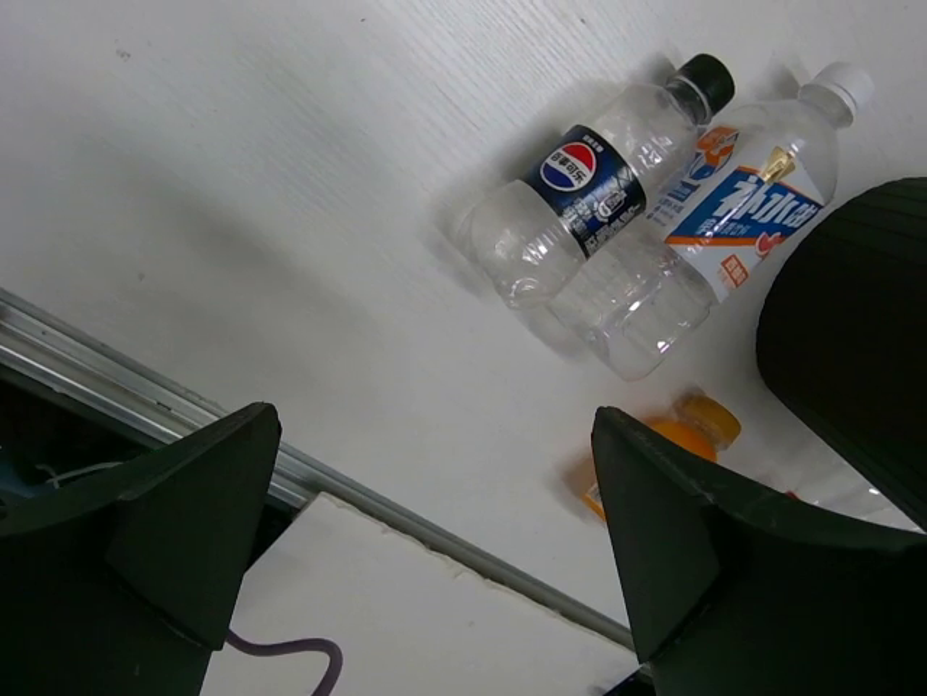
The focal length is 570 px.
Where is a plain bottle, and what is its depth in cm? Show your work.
Position in the image: (536, 228)
Endpoints: (488, 275), (724, 67)
Apparent size = sqrt((724 - 488)^2 + (275 - 67)^2) = 315 px
True size: about 15.4 cm
Distance = focal length * true size / apparent size = 570 * 15.4 / 315 = 27.9 cm
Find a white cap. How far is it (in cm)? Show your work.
Position in the image: (845, 80)
Endpoints: (820, 71), (864, 104)
Apparent size = sqrt((864 - 820)^2 + (104 - 71)^2) = 55 px
True size: about 2.8 cm
Distance = focal length * true size / apparent size = 570 * 2.8 / 55 = 29.0 cm
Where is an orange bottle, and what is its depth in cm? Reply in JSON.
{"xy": [700, 424], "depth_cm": 40.7}
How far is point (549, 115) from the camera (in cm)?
30.4
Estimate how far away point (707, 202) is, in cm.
28.6
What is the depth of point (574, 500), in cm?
44.6
